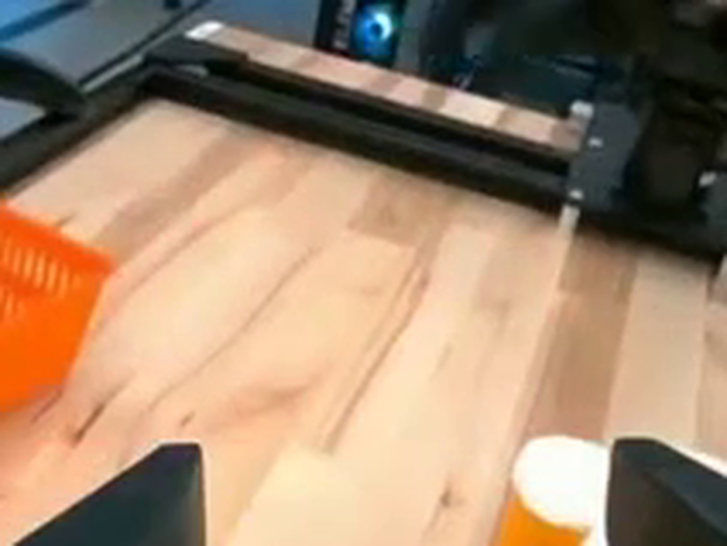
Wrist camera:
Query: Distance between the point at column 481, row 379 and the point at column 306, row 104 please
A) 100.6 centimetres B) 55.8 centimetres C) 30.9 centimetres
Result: C)
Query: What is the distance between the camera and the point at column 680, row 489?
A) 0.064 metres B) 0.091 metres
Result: B)
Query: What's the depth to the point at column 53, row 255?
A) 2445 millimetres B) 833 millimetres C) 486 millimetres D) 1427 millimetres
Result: C)
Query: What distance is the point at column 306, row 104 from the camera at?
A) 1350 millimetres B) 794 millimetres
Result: B)
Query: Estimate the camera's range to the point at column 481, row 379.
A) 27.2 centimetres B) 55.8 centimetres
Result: B)
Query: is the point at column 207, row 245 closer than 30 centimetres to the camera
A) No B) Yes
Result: A)
